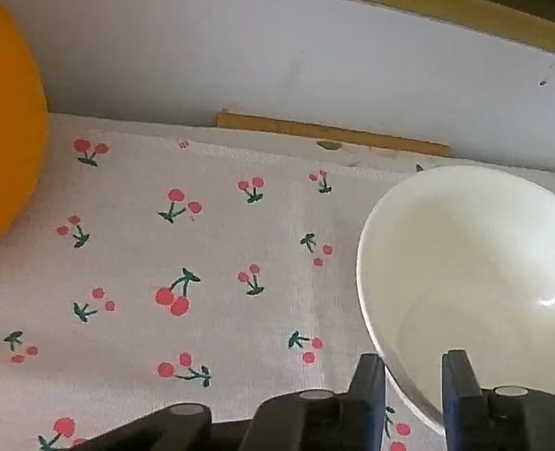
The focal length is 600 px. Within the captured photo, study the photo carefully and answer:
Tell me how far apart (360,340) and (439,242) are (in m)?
0.047

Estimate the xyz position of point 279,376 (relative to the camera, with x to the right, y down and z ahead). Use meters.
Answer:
(0.000, 0.049, 0.192)

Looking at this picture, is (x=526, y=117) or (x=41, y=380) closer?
(x=41, y=380)

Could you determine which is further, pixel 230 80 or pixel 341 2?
pixel 230 80

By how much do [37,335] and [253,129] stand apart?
131 mm

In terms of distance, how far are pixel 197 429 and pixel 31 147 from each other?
120 mm

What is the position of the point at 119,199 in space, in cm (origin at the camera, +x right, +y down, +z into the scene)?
(-5.9, -0.9, 21.5)

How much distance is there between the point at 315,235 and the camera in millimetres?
228

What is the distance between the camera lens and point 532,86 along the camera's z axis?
0.834ft

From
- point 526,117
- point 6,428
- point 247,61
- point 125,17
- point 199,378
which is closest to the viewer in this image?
point 6,428

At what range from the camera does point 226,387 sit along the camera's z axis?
0.186m

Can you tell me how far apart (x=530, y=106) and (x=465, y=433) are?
0.212 meters

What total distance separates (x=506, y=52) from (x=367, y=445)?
0.200 m

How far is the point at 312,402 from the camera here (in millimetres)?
100

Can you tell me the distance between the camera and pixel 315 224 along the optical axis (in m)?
0.231

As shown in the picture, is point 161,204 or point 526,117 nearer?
point 161,204

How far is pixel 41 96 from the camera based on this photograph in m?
0.180

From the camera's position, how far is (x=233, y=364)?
19.1cm

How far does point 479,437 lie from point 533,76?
0.204 m

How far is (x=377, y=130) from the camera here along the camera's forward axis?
0.272 metres

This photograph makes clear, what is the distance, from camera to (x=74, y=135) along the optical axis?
224mm

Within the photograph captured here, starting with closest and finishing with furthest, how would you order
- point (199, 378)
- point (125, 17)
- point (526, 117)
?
point (199, 378) → point (125, 17) → point (526, 117)

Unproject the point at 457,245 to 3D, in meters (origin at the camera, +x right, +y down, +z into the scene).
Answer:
(0.059, 0.007, 0.189)
